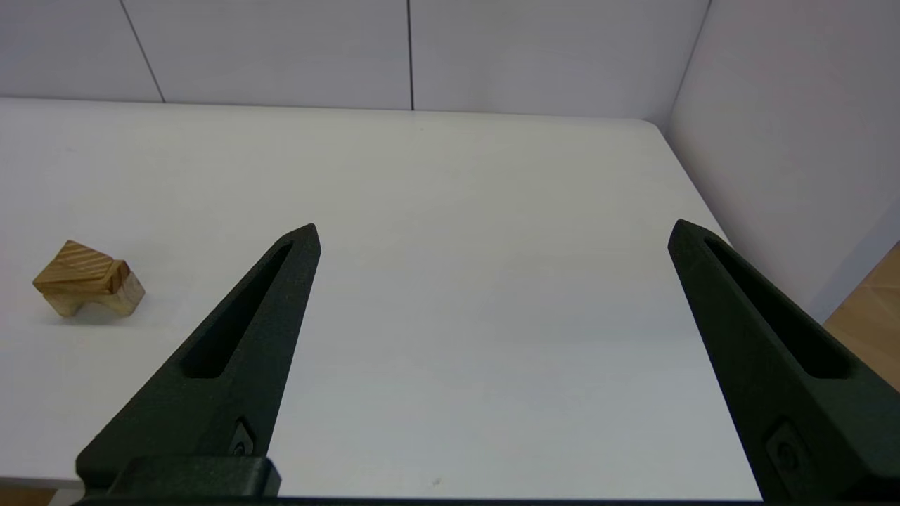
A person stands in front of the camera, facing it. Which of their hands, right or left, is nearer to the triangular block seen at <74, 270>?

right

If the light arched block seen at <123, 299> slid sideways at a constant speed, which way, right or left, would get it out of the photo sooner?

left

